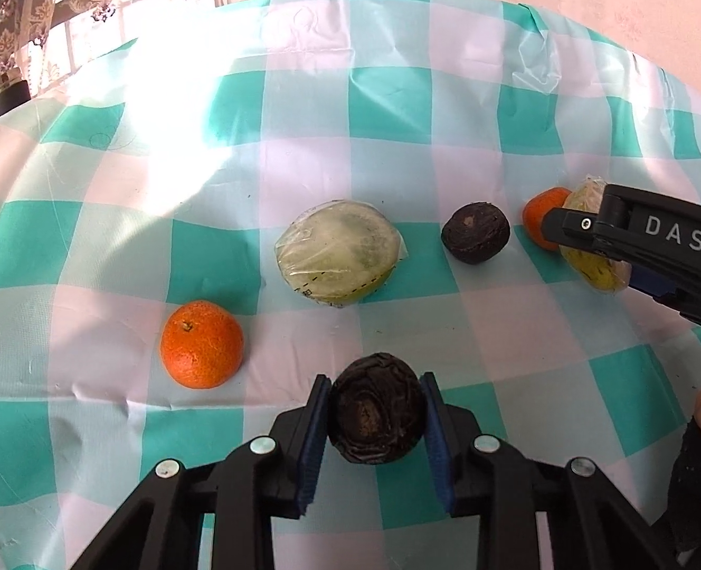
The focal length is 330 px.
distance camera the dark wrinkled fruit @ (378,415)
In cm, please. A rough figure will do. 10
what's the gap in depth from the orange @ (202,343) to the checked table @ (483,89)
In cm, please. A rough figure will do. 6
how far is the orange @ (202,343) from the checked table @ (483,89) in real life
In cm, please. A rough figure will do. 24
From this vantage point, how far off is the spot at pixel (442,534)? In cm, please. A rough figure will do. 9
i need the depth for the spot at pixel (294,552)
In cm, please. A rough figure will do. 9
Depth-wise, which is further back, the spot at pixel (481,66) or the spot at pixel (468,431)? spot at pixel (481,66)
